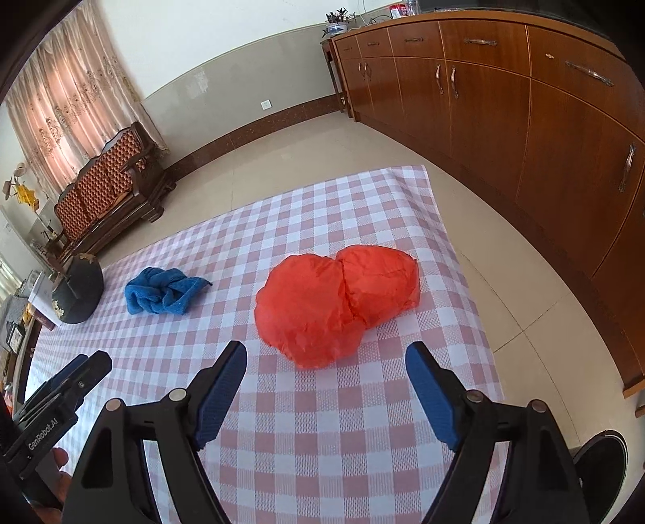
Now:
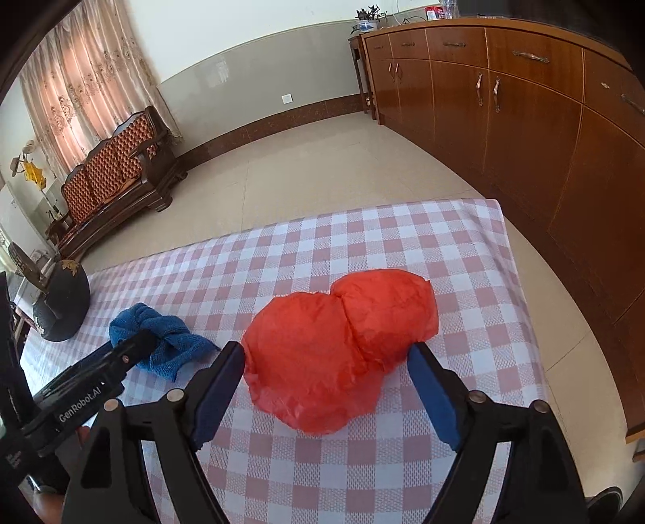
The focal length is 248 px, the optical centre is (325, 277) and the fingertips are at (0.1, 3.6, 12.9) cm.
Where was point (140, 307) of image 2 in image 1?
[149, 269]
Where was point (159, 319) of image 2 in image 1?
[163, 272]
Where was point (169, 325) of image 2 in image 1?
[172, 275]
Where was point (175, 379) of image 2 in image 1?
[182, 310]
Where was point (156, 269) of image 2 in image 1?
[163, 248]
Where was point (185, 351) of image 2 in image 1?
[188, 290]
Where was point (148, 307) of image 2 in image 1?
[155, 268]
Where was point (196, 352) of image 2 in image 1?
[198, 287]
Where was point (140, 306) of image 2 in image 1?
[149, 268]
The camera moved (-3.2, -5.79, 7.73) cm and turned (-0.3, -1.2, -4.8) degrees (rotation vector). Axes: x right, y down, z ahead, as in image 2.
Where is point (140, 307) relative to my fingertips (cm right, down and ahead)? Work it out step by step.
Same point in image 1: (149, 269)
Lens distortion: too large to triangulate
Depth by eye ≈ 17.5 cm
Right of the camera ≈ -16.5 cm
Down from the camera ≈ 2.7 cm
Offset = (right, down, depth) − fingertips = (-16.5, 2.7, 17.5) − (0.1, 3.6, 12.9) = (-16.6, -0.9, 4.6) cm
Would the fingertips close on that exact spot? no
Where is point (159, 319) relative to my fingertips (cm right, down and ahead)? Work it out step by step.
Same point in image 1: (163, 272)
Lens distortion: too large to triangulate
Depth by eye ≈ 16.6 cm
Right of the camera ≈ -13.4 cm
Down from the camera ≈ 3.4 cm
Offset = (right, down, depth) − fingertips = (-13.4, 3.4, 16.6) − (0.1, 3.6, 12.9) = (-13.5, -0.2, 3.7) cm
Would the fingertips close on that exact spot? no
